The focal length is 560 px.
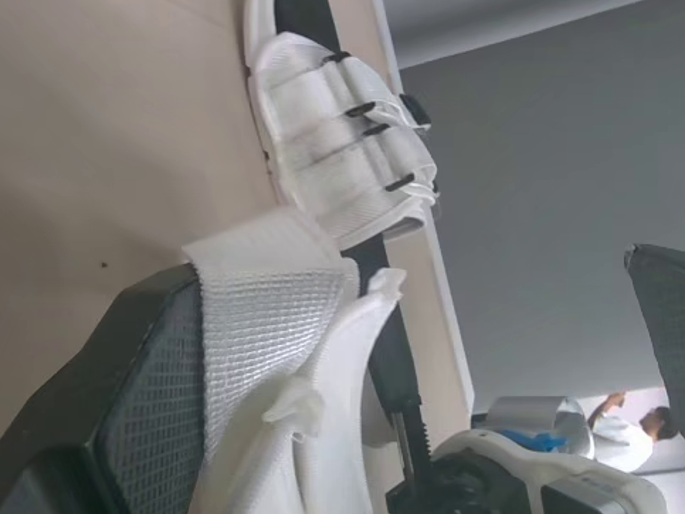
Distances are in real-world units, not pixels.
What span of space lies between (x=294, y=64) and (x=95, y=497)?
0.798ft

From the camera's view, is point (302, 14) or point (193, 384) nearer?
point (193, 384)

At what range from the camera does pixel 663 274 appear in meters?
0.088

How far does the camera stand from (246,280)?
0.093 metres

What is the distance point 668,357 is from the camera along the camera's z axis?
0.087m

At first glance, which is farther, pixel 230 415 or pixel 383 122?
pixel 383 122

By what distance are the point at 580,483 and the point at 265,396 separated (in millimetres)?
169

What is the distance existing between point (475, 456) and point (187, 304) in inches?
8.39

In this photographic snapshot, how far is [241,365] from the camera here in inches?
3.69

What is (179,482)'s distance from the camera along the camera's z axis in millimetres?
77

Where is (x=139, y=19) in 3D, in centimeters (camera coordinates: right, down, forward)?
(-7.7, -9.1, 21.9)

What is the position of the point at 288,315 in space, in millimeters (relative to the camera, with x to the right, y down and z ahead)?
(-9, 10, 101)

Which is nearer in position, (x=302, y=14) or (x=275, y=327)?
(x=275, y=327)

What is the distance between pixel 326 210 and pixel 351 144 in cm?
3.5

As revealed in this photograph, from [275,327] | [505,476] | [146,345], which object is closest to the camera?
[146,345]

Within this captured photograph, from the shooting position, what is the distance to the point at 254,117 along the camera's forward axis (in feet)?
0.926

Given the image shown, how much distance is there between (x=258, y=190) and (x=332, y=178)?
1.45 inches

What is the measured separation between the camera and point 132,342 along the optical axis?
6.9 cm

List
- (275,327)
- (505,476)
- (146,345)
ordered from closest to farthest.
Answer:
(146,345)
(275,327)
(505,476)

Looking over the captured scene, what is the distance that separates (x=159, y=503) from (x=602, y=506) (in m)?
0.178

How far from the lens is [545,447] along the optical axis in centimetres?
27.4

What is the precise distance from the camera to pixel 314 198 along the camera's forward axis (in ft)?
0.926

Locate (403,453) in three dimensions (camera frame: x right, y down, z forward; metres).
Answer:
(0.029, 0.093, 0.266)
